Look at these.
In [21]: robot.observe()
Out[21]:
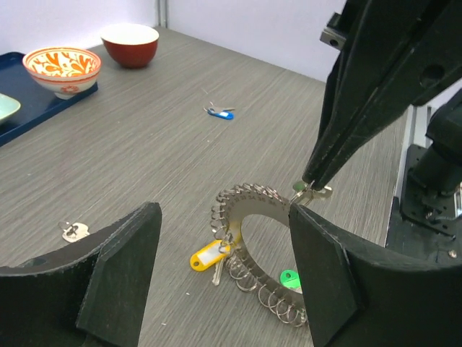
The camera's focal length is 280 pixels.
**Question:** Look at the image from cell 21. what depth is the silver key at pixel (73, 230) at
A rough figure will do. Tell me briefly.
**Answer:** Estimated at 12 inches.

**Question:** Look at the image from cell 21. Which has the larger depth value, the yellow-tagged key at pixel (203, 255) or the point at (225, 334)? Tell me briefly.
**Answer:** The yellow-tagged key at pixel (203, 255) is more distant.

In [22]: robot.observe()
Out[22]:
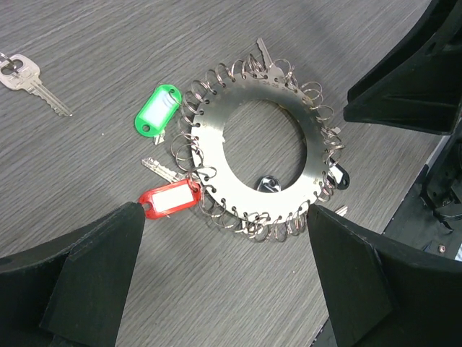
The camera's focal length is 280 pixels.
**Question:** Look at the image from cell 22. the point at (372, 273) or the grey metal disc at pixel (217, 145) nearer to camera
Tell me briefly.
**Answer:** The point at (372, 273), by the look of it.

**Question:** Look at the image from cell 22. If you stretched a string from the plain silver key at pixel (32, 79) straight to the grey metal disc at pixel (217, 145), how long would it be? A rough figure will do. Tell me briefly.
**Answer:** My estimate is 5 inches.

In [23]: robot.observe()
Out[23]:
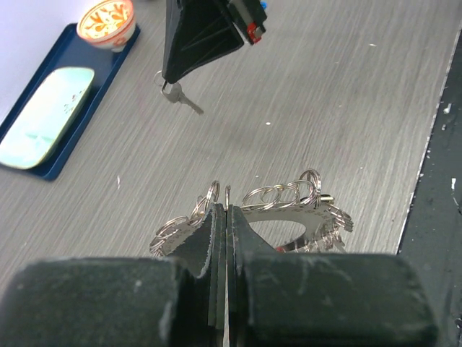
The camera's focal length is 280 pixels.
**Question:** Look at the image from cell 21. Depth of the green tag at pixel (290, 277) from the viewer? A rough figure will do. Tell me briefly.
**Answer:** The depth is 12 inches.

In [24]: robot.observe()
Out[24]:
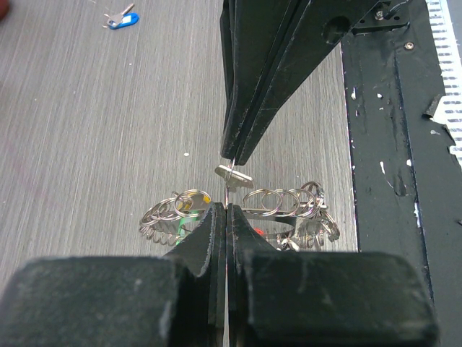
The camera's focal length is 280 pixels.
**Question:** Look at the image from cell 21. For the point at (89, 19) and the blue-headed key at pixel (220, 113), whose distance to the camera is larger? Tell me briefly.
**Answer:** That would be the point at (89, 19).

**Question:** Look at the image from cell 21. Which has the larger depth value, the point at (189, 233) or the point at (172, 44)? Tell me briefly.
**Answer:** The point at (172, 44) sits farther back.

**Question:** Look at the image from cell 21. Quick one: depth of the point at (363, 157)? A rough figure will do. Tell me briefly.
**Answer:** Looks like 19 inches.

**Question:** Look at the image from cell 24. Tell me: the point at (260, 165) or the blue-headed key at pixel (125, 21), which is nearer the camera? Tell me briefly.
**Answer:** The point at (260, 165), I think.

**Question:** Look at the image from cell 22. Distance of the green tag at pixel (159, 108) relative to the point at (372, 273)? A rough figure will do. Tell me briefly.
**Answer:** That's roughly 7 inches.

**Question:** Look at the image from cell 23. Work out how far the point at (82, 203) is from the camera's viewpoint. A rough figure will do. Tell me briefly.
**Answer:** Its depth is about 17 inches.

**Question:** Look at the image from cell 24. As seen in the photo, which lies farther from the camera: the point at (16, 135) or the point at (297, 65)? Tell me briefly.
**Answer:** The point at (16, 135) lies farther out.

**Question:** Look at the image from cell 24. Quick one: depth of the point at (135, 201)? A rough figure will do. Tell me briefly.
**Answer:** Roughly 13 inches from the viewpoint.

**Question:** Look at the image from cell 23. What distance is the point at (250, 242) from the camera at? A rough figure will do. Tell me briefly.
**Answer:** 4 inches from the camera.

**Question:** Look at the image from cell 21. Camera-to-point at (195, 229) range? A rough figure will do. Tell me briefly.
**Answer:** Estimated at 13 inches.

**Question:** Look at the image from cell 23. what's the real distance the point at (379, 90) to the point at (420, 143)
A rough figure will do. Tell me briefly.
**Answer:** Roughly 3 inches.

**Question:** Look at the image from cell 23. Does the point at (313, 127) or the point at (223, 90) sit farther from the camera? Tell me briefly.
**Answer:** That would be the point at (223, 90).

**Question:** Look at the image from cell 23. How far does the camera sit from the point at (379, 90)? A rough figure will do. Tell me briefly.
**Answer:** Roughly 14 inches from the viewpoint.

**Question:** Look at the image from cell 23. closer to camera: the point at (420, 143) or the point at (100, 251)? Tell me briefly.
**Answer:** Looks like the point at (420, 143).

